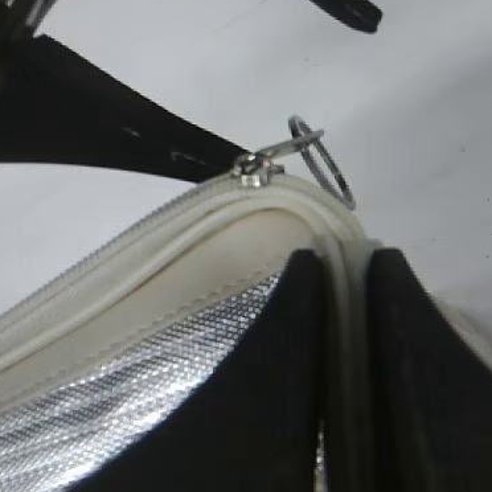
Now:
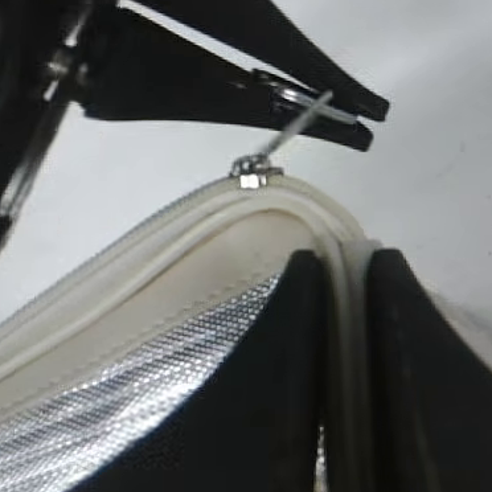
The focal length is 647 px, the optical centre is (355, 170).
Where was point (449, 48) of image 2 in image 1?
[447, 48]
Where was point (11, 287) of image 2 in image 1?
[0, 282]
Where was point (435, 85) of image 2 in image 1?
[433, 85]
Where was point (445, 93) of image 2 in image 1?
[442, 93]
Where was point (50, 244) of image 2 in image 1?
[41, 239]
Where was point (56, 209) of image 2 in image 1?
[47, 204]
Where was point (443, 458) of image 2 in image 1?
on the gripper
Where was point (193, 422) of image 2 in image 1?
on the gripper
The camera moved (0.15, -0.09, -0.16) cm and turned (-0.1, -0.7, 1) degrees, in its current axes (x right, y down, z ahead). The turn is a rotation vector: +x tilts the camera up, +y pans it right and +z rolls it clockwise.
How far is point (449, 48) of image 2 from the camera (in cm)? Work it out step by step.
In image 1: (447, 48)
Lens distortion: small
With the camera's turn undone = (447, 48) rotated by (0.1, 0.7, -1) degrees = (453, 45)
Shift in x = 453 - 449 = 4 px, too small to triangulate
Depth ≈ 26.5 cm
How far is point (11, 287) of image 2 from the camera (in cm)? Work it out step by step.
In image 1: (0, 282)
Lens distortion: small
With the camera's turn undone = (0, 282) rotated by (0.1, 0.7, -1) degrees = (12, 286)
Shift in x = 12 - 11 = 1 px, too small to triangulate
Depth ≈ 30.8 cm
